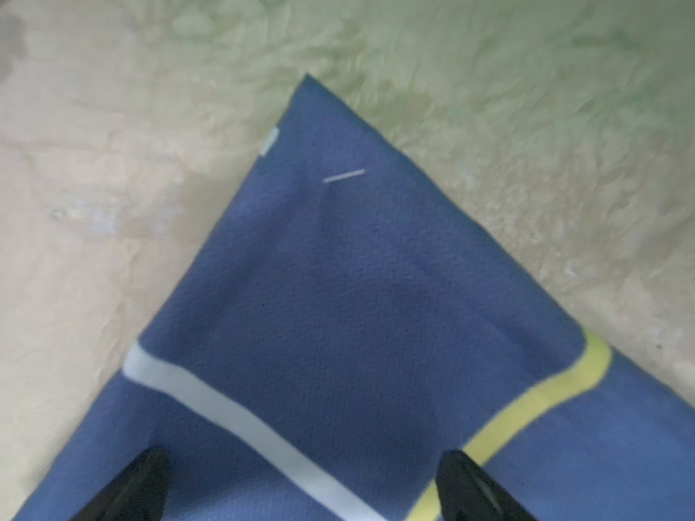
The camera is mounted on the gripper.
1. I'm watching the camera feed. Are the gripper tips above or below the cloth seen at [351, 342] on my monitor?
below
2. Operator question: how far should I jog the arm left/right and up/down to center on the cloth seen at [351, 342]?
right by 15 millimetres, up by 25 millimetres
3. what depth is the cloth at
106 millimetres
